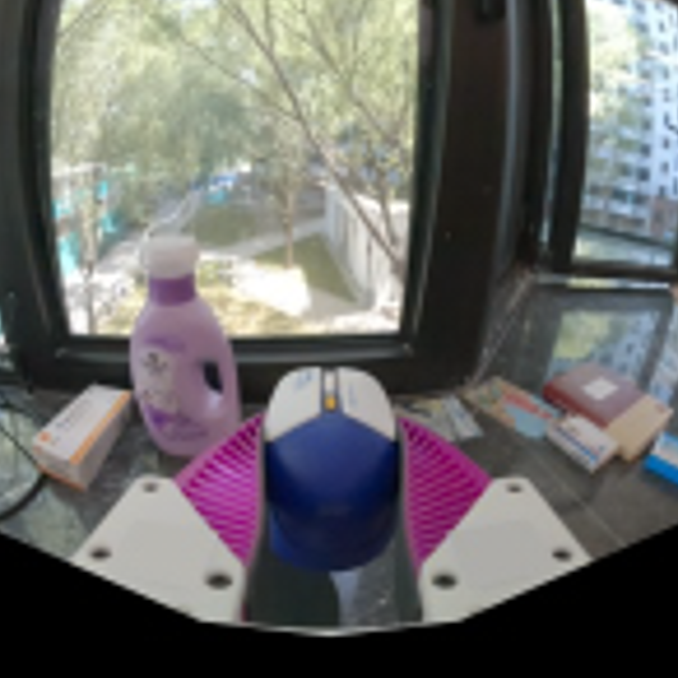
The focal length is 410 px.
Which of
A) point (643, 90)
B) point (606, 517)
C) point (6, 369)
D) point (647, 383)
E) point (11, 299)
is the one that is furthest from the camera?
point (643, 90)

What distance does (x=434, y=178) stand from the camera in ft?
1.50

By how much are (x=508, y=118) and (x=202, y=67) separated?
16.04 inches

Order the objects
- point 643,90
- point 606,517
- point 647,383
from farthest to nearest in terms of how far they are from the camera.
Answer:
point 643,90, point 647,383, point 606,517

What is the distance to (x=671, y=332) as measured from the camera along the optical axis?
0.82 metres

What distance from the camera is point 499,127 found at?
1.431 ft

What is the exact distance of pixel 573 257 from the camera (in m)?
1.12

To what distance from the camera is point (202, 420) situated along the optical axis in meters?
0.46

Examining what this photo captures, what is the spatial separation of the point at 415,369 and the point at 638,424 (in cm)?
37.7

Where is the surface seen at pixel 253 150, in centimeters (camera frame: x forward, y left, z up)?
(47.9, 11.2, 24.1)

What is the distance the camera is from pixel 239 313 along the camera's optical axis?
590 mm

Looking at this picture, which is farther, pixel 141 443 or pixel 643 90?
pixel 643 90

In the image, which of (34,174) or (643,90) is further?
(643,90)

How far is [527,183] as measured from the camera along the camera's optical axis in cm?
107.1

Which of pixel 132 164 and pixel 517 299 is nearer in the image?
pixel 132 164

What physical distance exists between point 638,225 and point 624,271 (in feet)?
0.56

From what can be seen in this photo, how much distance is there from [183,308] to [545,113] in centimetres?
113.8

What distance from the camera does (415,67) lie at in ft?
1.45

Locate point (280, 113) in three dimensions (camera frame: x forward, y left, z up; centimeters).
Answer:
(45.9, 7.4, 28.5)

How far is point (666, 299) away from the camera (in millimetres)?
1037

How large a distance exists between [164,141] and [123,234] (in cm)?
14.7

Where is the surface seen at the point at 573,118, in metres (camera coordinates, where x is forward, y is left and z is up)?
(0.924, -0.711, 0.617)

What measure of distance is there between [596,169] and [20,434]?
1.53 meters
